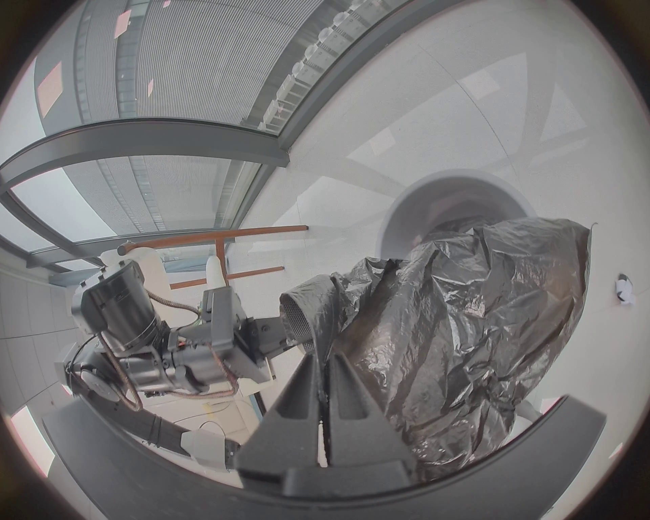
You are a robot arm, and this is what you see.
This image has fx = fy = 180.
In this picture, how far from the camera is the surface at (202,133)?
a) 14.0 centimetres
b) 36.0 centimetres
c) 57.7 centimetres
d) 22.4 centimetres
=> c
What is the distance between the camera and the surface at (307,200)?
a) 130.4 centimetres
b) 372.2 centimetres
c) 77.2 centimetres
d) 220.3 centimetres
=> c
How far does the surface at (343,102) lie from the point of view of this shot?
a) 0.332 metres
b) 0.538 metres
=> b
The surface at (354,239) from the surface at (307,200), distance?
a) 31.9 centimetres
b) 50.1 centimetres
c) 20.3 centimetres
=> a
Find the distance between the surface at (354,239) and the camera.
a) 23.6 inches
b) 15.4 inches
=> a
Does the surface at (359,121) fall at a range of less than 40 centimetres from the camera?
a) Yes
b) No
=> b
